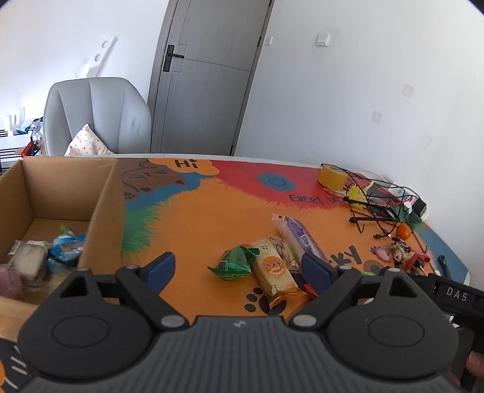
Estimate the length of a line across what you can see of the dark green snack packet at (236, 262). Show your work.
Physical size: about 5.7 cm
Endpoints: (212, 272), (256, 255)
Size in the image = sqrt((256 - 212)^2 + (272 - 255)^2) = 47 px
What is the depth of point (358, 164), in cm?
93.1
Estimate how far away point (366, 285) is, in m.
0.082
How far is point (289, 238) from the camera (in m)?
0.333
